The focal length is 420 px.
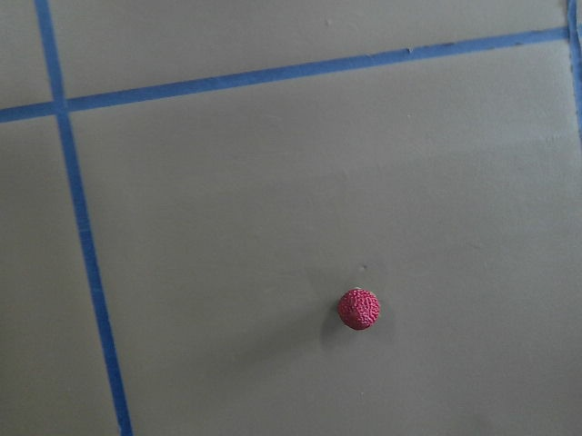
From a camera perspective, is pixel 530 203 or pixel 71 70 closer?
pixel 71 70

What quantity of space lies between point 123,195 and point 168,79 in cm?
9.4

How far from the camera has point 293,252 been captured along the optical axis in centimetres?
33.0

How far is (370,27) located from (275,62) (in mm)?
78

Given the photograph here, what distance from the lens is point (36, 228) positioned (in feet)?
1.042

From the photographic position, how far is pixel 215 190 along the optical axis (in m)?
0.324

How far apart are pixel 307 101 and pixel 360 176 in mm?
71

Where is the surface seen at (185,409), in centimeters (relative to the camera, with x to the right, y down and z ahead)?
(-8.4, 14.9, 33.4)

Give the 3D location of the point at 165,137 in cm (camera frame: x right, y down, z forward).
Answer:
(-9.5, -6.2, 31.9)

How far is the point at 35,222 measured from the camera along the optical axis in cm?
31.7

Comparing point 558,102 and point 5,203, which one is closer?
point 5,203

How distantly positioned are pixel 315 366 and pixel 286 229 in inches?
4.42

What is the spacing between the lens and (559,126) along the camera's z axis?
336 mm

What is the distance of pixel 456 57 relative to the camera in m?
0.328

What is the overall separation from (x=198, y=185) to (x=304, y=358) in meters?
0.159

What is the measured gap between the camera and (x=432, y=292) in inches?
13.35

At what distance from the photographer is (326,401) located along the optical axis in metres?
0.340

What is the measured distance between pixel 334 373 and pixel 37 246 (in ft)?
0.816

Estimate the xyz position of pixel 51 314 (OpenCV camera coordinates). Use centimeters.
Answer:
(-18.3, 7.2, 32.2)

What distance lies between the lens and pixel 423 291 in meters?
0.338
